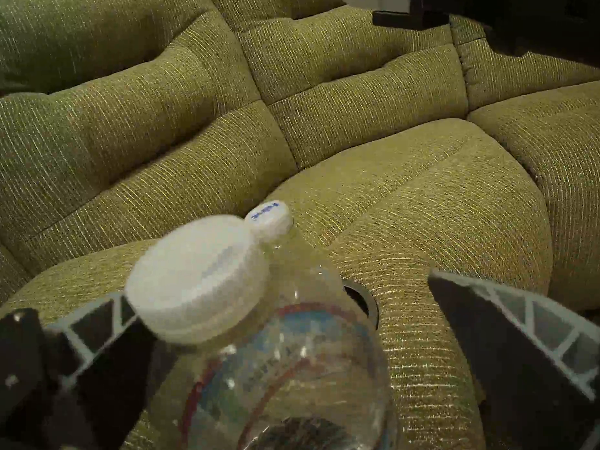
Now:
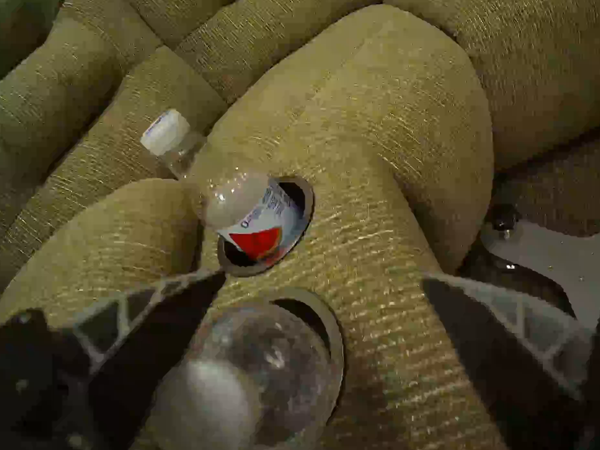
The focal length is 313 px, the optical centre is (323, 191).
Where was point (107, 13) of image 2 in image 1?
[221, 54]
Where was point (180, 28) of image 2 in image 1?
[280, 89]
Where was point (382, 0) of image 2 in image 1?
[467, 116]
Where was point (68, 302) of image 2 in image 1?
hidden
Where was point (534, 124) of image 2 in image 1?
[589, 281]
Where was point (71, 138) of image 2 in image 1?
[151, 155]
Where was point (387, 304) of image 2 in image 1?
out of view
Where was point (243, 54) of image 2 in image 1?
[327, 129]
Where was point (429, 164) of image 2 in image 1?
hidden
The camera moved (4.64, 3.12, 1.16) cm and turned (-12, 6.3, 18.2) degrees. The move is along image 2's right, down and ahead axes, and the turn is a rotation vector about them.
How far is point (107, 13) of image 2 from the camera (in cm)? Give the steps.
In image 1: (221, 54)
Lens distortion: too large to triangulate
Estimated depth ≈ 60.8 cm
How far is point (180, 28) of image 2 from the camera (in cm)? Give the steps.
In image 1: (280, 89)
Lens distortion: too large to triangulate
Estimated depth ≈ 73.0 cm
